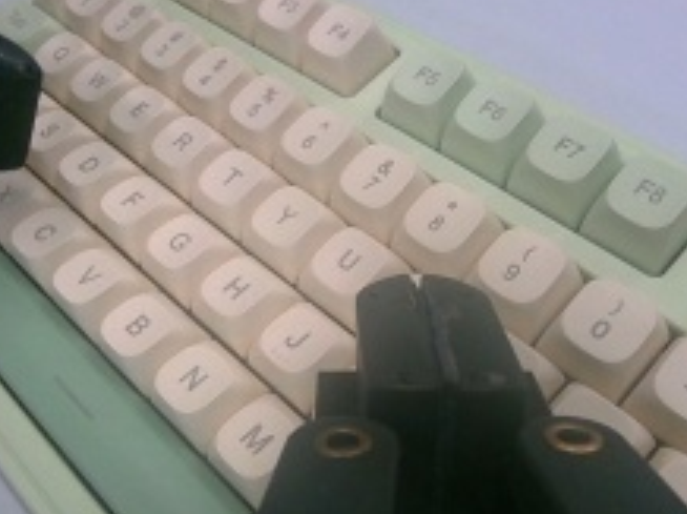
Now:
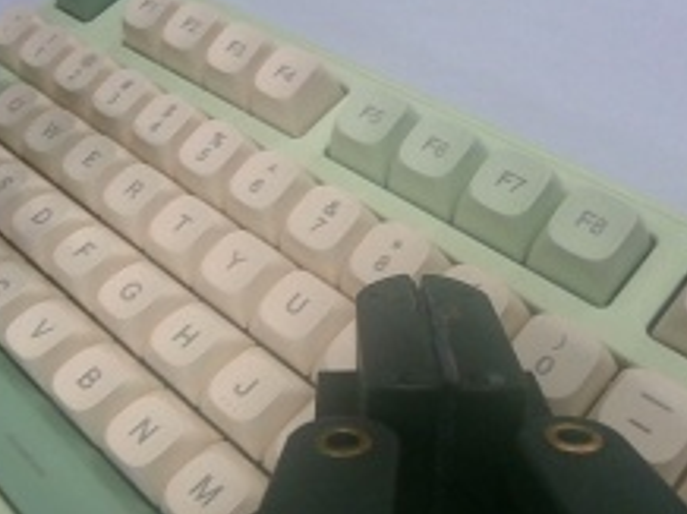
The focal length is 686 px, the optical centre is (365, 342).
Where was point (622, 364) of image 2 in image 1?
[675, 332]
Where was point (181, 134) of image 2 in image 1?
[231, 88]
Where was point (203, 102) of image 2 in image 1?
[252, 58]
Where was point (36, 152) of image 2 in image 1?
[82, 102]
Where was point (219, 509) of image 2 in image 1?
[267, 458]
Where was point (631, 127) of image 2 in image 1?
[678, 105]
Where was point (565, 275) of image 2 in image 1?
[620, 243]
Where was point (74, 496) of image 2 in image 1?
[122, 440]
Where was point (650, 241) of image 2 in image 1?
out of view
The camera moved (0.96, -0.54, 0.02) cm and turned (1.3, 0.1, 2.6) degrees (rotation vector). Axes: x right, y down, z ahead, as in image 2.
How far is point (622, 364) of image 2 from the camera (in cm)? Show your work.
Same point in image 1: (675, 332)
Lens distortion: small
With the camera's turn undone = (675, 332) rotated by (-1.3, -0.1, -2.6) degrees = (673, 334)
Shift in x = 673 - 622 = 51 px
Pixels from centre = 673 - 365 = 308 px
Depth = (focal length × move right - pixels from centre × move ahead) / shift = (686 × 0.96 - 308 × 0.02) / 51 = (658.56 - 6.16) / 51 = 652.4 / 51 = 12.8 cm
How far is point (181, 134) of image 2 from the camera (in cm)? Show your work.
Same point in image 1: (231, 88)
Lens distortion: small
With the camera's turn undone = (231, 88) rotated by (-1.3, -0.1, -2.6) degrees = (220, 112)
Shift in x = 220 - 181 = 39 px
Pixels from centre = 220 - 365 = -145 px
Depth = (focal length × move right - pixels from centre × move ahead) / shift = (686 × 0.96 - (-145) × 0.02) / 39 = (658.56 - (-2.9)) / 39 = 661.46 / 39 = 17.0 cm
